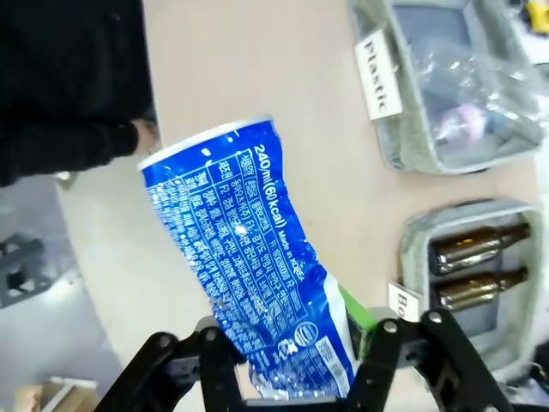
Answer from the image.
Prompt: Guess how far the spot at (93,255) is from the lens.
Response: The spot at (93,255) sits about 144 centimeters away.

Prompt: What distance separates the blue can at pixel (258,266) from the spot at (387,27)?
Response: ~33 centimeters

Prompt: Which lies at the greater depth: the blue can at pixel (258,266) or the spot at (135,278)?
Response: I think the spot at (135,278).

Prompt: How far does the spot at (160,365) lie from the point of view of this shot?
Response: The camera is 9 centimeters from the spot at (160,365).

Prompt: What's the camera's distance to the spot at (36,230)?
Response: I'd estimate 145 centimeters.

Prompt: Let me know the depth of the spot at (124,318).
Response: The depth is 149 centimeters.

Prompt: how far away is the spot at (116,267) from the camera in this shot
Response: Maybe 144 centimeters.

